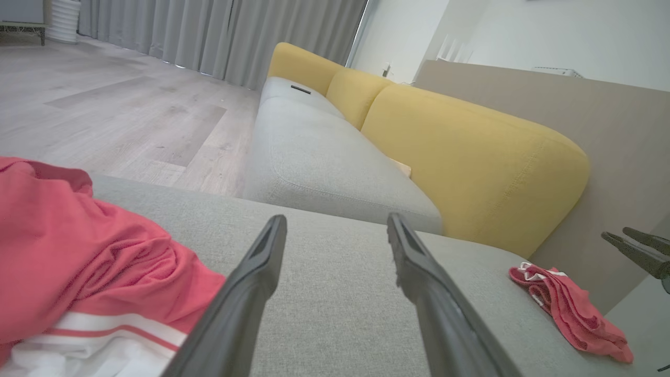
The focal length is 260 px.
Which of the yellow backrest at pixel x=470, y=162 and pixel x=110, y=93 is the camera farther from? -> Pixel x=110, y=93.
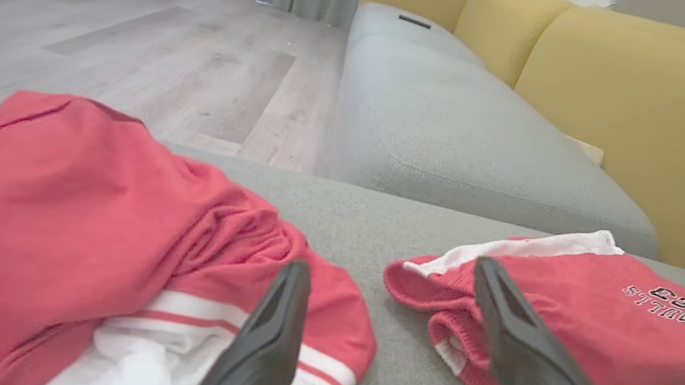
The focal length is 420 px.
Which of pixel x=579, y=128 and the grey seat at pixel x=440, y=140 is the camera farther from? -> Pixel x=579, y=128.
